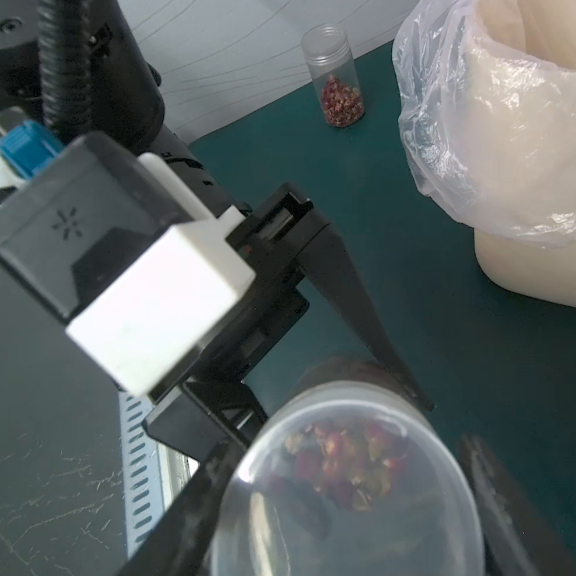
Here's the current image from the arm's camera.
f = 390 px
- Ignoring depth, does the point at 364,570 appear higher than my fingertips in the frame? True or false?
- False.
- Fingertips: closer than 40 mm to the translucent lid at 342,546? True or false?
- True.
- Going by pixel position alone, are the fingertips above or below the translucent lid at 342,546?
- Above.
